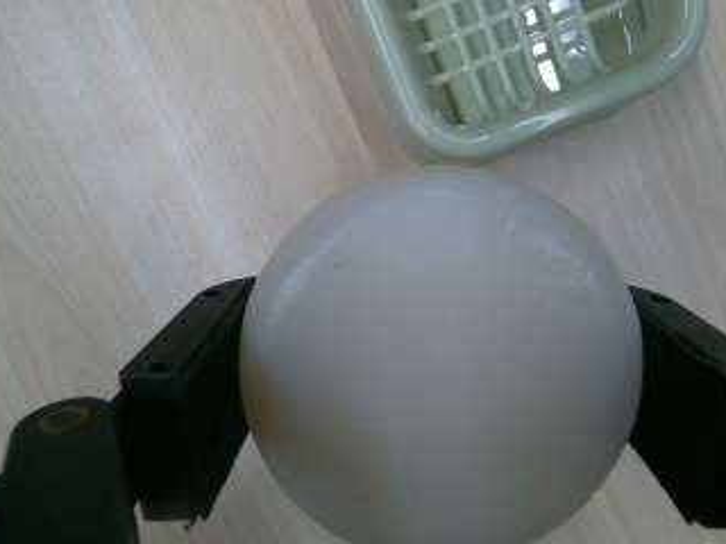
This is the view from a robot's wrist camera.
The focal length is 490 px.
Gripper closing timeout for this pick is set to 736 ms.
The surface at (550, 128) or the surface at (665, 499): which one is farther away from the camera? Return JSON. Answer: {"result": "surface at (665, 499)"}
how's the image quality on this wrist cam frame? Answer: It's a bit soft and grainy, but the main shapes are easy to make out.
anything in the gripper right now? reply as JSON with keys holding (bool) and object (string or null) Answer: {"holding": true, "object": "round whitish ball"}
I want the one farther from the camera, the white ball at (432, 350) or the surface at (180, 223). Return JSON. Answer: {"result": "surface at (180, 223)"}
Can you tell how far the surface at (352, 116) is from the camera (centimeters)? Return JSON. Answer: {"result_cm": 16.4}
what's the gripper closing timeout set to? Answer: 736 ms
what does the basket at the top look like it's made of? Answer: It looks like glossy molded plastic.
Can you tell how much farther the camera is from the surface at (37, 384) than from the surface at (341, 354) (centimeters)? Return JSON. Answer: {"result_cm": 10.9}
